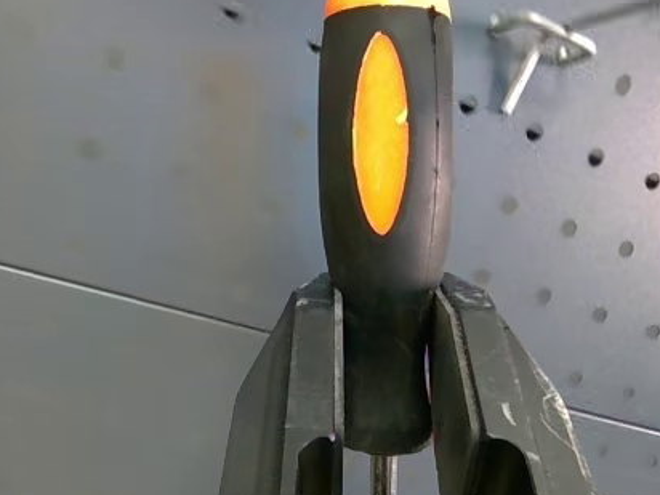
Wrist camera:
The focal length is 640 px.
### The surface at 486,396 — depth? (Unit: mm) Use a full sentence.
The surface at 486,396 appears at a camera distance of 86 mm.

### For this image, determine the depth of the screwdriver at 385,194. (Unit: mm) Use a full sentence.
From the lens, the screwdriver at 385,194 is about 111 mm away.

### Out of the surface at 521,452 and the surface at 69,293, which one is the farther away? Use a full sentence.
Of the surface at 521,452 and the surface at 69,293, the one sitting further away is the surface at 69,293.

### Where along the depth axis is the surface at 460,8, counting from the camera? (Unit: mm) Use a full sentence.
The surface at 460,8 appears at a camera distance of 187 mm.

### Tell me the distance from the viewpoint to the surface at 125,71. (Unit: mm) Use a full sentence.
Along the camera's viewing axis, the surface at 125,71 is 171 mm out.

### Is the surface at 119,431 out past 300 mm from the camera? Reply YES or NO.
NO

